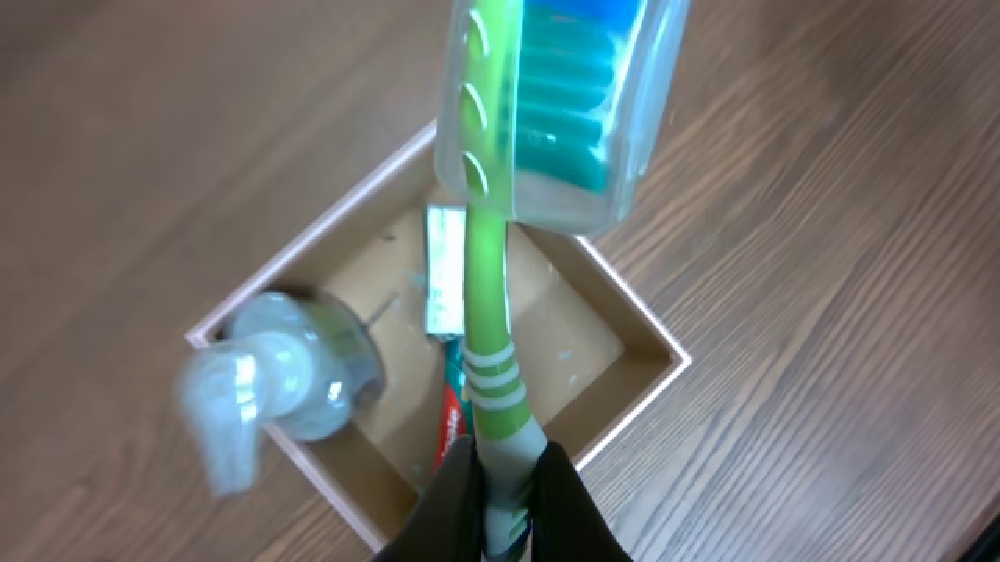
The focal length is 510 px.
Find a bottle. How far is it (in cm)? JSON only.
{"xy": [289, 372], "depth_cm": 23.4}
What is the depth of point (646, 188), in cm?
38.1
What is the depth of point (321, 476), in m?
0.262
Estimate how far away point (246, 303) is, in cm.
26.4
